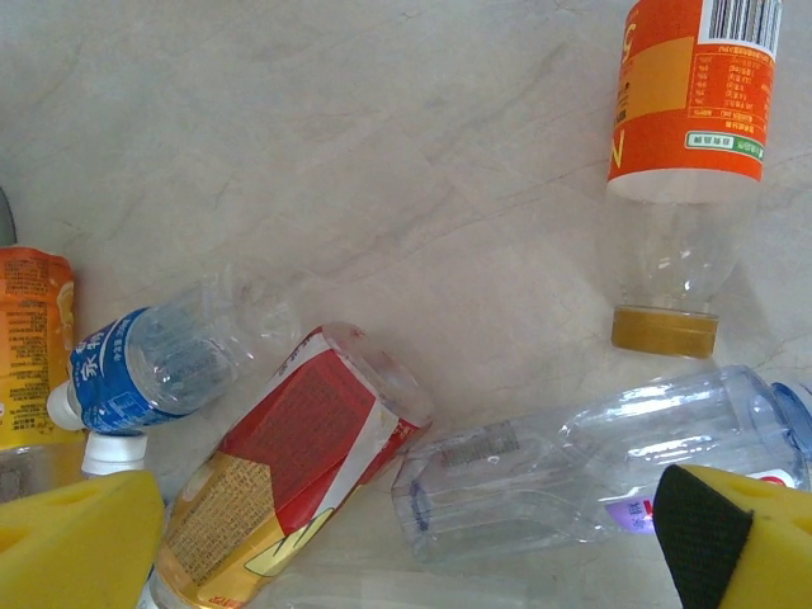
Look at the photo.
The estimated width of the blue-labelled bottle at <168, 358> is 59mm.
In this photo, of the blue-labelled bottle at <168, 358> and the barcode at <751, 22>, the more distant one is the blue-labelled bottle.
